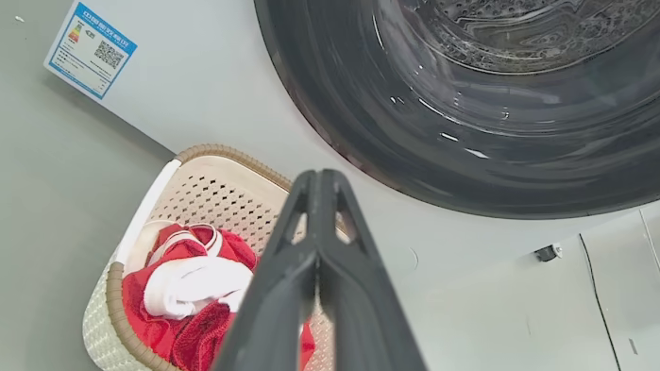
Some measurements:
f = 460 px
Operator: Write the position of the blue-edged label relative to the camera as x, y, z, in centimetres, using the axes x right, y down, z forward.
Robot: (-25.2, -13.2, 50.4)
